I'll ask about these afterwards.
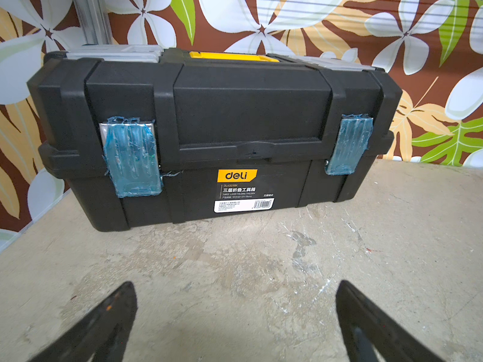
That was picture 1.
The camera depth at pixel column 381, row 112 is 25 centimeters.
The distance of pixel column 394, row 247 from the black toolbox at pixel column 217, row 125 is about 28 centimeters.
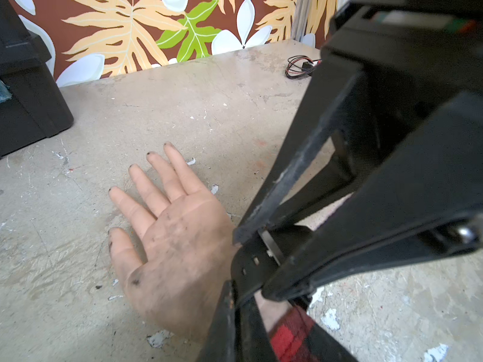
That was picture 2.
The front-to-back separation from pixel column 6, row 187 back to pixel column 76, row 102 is 13 centimeters.
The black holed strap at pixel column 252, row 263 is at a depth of 9 centimeters.
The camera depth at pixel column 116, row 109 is 36 centimeters.
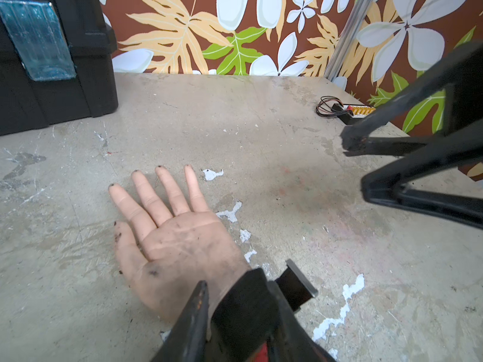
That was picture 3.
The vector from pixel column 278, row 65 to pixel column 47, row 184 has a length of 66 centimeters.
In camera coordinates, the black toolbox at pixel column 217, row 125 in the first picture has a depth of 21 centimeters.
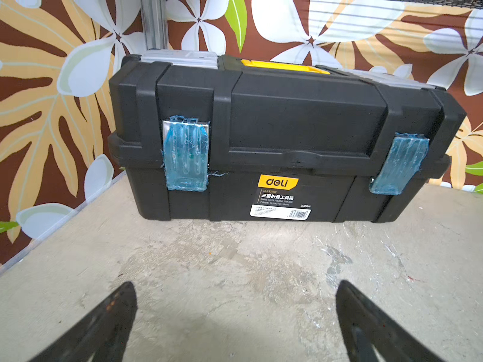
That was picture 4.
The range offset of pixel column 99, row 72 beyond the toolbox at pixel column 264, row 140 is 10 centimeters.
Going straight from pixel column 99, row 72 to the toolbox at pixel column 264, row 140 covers 30 centimeters.
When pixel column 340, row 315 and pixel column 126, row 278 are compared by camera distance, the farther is pixel column 126, row 278.
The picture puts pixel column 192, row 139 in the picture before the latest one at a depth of 34 centimeters.
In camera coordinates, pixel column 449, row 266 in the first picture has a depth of 26 centimeters.
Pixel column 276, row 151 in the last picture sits 23 centimeters from the camera.
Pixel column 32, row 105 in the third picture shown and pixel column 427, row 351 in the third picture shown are 51 centimeters apart.
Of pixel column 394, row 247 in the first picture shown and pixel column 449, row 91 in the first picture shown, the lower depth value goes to pixel column 394, row 247 in the first picture shown.
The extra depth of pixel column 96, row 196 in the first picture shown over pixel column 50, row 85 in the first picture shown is 6 centimeters.
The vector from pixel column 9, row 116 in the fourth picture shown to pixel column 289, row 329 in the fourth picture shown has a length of 37 centimeters.
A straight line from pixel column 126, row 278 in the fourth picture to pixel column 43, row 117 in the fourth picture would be 23 centimeters long.
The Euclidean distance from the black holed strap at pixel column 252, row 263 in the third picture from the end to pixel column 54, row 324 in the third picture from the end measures 18 centimeters.
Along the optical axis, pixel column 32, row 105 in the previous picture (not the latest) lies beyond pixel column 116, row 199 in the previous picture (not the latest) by 6 centimeters.
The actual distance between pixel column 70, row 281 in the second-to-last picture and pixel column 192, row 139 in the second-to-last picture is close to 23 centimeters.
